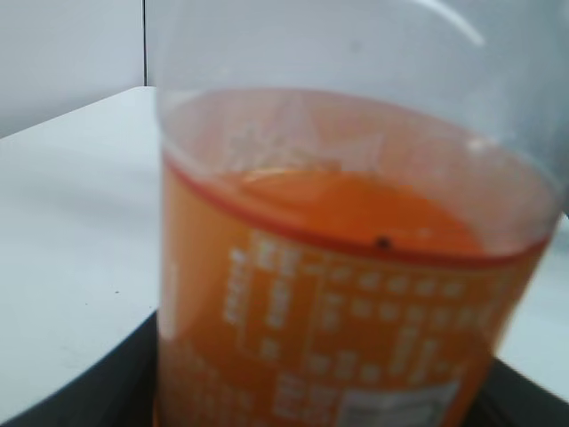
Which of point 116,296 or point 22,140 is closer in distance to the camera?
point 116,296

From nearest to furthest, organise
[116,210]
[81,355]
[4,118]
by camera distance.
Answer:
[81,355], [116,210], [4,118]

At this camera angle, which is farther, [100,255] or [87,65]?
[87,65]

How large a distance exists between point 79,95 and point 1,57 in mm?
107

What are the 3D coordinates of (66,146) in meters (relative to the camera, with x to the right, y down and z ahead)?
(-0.210, -0.052, 0.418)

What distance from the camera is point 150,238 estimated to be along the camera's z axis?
0.327 metres

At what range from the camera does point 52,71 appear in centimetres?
52.2

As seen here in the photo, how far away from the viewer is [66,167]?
0.385 m

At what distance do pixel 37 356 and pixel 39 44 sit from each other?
407mm

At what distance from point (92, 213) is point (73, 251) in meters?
0.047

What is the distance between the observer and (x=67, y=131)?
0.446m

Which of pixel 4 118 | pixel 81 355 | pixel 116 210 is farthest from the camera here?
pixel 4 118

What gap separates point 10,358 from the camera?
0.220 metres

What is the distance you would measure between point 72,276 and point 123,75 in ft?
1.402

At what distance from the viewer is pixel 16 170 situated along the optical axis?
1.196ft

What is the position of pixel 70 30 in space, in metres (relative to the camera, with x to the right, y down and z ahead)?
(-0.259, -0.204, 0.527)

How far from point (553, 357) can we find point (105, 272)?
0.287 metres

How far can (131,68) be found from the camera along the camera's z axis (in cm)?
64.1

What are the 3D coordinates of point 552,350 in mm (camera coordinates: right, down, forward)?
(166, 93, 276)

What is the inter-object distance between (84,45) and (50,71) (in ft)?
0.190

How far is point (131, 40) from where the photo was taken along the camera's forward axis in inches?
24.56

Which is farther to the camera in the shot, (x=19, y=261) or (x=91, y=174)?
(x=91, y=174)

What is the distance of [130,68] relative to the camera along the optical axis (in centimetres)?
63.8
